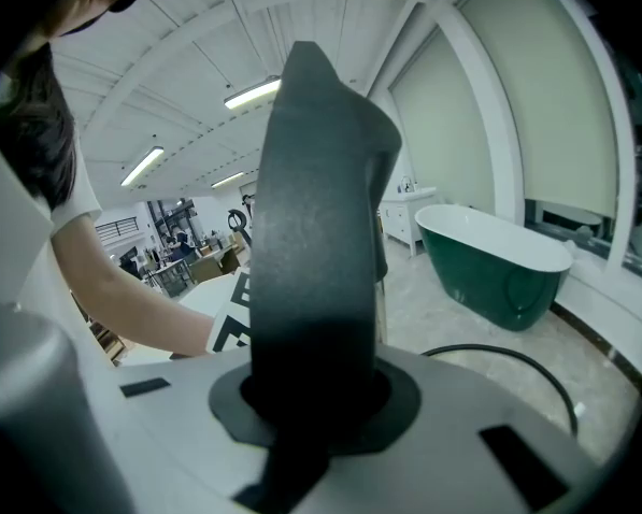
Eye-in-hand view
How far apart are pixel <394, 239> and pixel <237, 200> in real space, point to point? Roughly 549 cm
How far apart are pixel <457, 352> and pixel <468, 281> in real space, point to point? Roughly 47 cm
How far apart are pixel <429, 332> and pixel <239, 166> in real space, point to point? Roughly 549 cm
